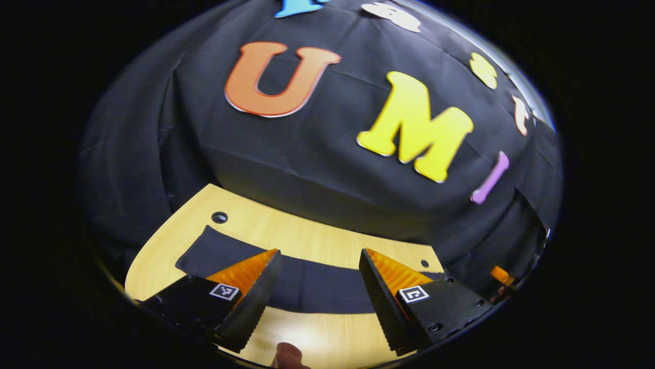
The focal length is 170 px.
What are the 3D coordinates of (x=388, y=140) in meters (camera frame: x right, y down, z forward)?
(0.175, -0.150, 0.425)

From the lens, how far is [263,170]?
0.50 metres

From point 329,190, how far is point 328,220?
0.535 ft

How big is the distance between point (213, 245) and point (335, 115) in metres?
0.52

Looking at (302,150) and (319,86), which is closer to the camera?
(319,86)

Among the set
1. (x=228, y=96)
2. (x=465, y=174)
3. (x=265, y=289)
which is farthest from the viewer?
(x=465, y=174)

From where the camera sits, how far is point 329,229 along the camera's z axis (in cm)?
61.6

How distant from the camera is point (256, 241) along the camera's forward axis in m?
0.43

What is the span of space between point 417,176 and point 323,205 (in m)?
0.34

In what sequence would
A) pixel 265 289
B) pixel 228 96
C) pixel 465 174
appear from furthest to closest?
pixel 465 174 > pixel 228 96 > pixel 265 289

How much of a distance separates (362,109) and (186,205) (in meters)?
0.65

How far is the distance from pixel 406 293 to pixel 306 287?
375 mm

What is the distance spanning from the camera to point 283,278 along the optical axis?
348 millimetres

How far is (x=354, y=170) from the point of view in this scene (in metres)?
0.48

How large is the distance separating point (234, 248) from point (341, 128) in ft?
1.55

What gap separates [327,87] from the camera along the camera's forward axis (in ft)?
1.19

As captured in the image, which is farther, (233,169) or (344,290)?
(233,169)

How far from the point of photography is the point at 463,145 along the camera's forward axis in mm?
407

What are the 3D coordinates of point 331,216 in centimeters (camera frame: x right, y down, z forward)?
(1.8, 12.2, 60.4)

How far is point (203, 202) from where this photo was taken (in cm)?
45.7

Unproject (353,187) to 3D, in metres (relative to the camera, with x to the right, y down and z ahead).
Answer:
(0.087, 0.000, 0.514)

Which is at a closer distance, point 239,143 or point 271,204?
point 239,143

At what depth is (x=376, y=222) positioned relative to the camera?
610 millimetres
